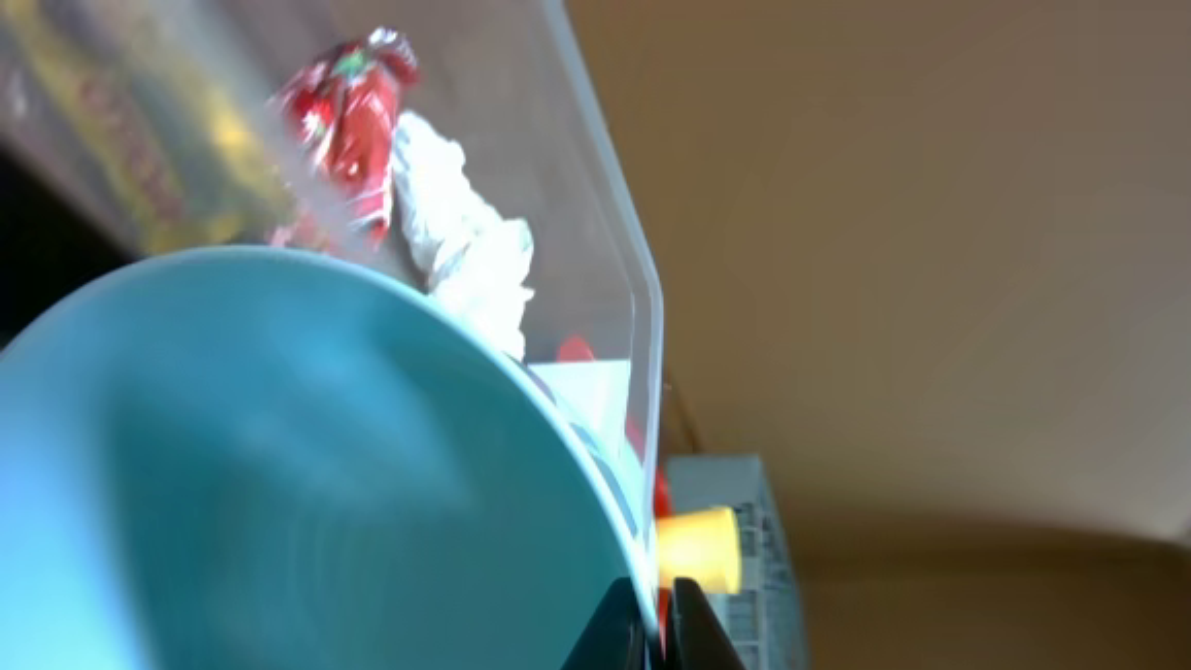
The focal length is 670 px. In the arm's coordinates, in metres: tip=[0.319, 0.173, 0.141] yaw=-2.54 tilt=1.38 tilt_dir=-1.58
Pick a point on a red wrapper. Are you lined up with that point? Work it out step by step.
Red wrapper: pixel (341, 93)
Spot straight below the gripper: (182, 624)
Error right in the picture ≈ 0.027 m
Error up in the picture ≈ 0.185 m
Picture right, in the arm's axes = (cos(yaw), sin(yaw)) = (cos(-2.54), sin(-2.54)) = (-0.824, -0.566)
Picture up, in the arm's axes = (-sin(yaw), cos(yaw)) = (0.566, -0.824)
Move = error right × picture right + error up × picture up = 0.027 × (-0.824, -0.566) + 0.185 × (0.566, -0.824) = (0.082, -0.168) m
Goal = tip + move = (0.319, 0.173) + (0.082, -0.168) = (0.401, 0.005) m
Length of the move = √(0.082² + (-0.168)²) = 0.187 m
Lined up (within 0.02 m)? 0.187 ≥ 0.02, so no
